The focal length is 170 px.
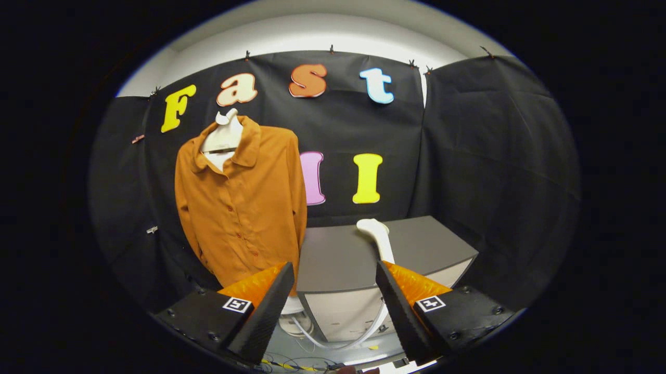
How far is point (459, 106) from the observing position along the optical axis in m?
0.59

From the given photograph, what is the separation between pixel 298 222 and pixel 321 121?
0.59m

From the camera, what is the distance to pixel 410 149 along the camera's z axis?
2.932ft

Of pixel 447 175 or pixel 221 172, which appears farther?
pixel 447 175

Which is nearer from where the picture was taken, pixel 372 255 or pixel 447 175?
pixel 372 255

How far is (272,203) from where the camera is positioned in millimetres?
421

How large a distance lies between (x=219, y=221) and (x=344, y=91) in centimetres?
86.4

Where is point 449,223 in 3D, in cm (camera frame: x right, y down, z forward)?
(59.8, 18.1, 75.6)

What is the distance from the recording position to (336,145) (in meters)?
0.82

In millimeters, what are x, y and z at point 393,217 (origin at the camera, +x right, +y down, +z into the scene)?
(349, 167, 1018)

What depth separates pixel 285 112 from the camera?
0.72m

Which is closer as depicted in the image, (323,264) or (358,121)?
(323,264)

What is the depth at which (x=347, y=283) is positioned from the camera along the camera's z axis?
335 mm

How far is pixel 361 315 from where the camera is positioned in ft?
1.24

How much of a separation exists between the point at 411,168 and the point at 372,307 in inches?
33.63

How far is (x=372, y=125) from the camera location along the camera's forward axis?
816 millimetres

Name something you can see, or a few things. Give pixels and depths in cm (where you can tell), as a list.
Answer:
- orange-brown button shirt (242, 200): 40.7 cm
- white mannequin hanger (223, 136)
